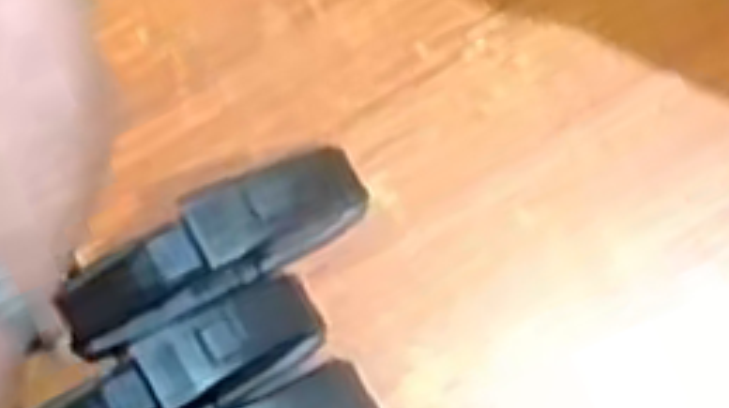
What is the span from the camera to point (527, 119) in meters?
0.403

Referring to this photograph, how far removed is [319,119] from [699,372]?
10.8 centimetres

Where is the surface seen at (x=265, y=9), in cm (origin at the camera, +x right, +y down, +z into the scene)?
(-2.5, -4.9, 41.1)

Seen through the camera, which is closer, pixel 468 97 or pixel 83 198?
pixel 83 198

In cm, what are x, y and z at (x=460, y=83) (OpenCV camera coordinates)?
(2.3, -3.0, 40.7)

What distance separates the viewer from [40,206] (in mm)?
313

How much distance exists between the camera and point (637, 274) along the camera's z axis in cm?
39.4

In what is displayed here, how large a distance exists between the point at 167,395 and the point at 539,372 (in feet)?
0.287

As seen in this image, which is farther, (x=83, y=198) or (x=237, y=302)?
(x=237, y=302)

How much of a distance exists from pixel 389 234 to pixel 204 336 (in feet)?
0.175

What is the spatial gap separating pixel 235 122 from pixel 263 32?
0.081ft

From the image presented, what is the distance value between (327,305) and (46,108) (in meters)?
0.098

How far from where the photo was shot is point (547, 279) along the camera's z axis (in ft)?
1.287

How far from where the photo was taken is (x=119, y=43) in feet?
1.334

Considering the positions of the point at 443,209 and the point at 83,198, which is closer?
the point at 83,198

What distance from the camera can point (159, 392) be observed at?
14.19 inches

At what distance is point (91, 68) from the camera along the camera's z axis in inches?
12.69

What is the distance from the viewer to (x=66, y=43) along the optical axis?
31.7 cm

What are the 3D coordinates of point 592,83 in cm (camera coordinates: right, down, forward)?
(5.6, -3.0, 40.6)

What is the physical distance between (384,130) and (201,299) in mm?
61

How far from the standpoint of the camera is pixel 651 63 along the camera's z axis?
16.08 inches
